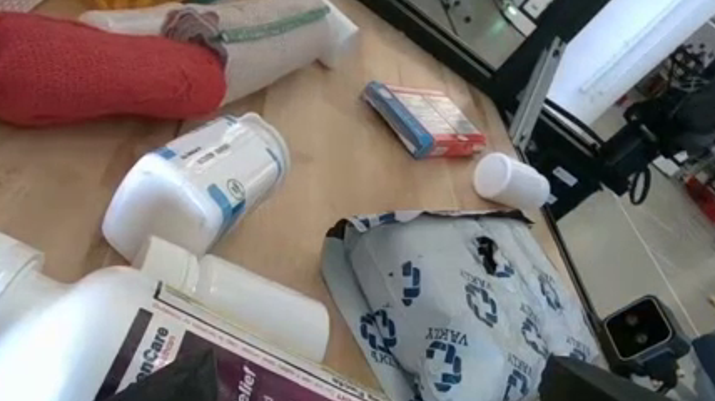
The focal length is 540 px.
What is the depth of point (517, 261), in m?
0.344
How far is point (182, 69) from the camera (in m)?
0.266
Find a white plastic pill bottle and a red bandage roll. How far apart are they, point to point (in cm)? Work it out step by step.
White plastic pill bottle: pixel (201, 181), depth ~ 21.2 cm
Red bandage roll: pixel (64, 72), depth ~ 22.3 cm
Gap in the image plane ~ 7.6 cm
Depth gap = 22.3 - 21.2 = 1.1 cm
Straight-line distance = sqrt(gap in the image plane**2 + depth gap**2) = sqrt(7.6**2 + 1.1**2) = 7.7 cm
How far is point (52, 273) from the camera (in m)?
0.207
